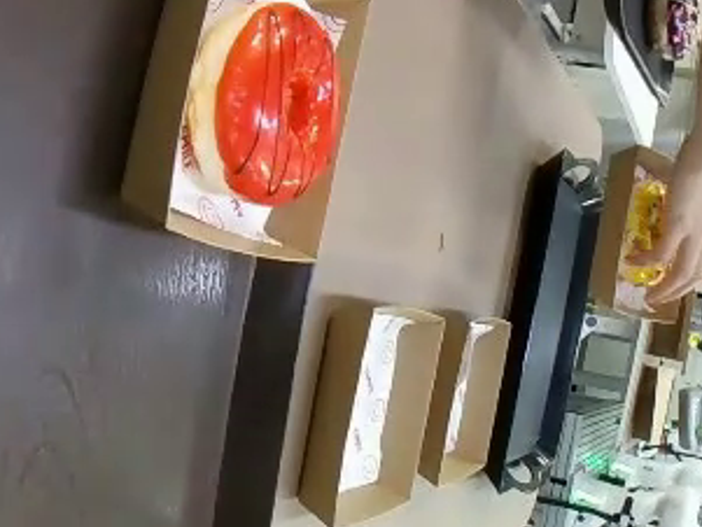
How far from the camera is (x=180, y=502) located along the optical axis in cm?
41.2

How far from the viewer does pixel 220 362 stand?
43.1cm

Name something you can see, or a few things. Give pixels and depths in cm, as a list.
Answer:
- red donut [278, 99]: 37.4 cm

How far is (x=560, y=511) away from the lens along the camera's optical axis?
2.44m

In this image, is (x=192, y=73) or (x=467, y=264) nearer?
(x=192, y=73)

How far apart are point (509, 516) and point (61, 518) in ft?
2.82

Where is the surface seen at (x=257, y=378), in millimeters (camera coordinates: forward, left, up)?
(445, 50, -60)

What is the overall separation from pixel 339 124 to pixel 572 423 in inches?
92.60

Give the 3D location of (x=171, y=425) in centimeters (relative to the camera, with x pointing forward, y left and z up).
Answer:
(40.0, 8.8, -7.6)

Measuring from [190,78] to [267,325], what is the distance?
16.7 cm

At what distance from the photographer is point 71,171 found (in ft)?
1.06

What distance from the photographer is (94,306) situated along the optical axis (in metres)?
0.34

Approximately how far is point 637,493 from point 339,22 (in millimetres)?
2627

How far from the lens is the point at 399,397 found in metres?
0.63

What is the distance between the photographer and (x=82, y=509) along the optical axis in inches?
13.70

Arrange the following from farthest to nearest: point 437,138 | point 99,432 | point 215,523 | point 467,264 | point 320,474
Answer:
point 467,264, point 437,138, point 320,474, point 215,523, point 99,432

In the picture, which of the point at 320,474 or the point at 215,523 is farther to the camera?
the point at 320,474

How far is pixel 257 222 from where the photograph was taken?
16.44 inches
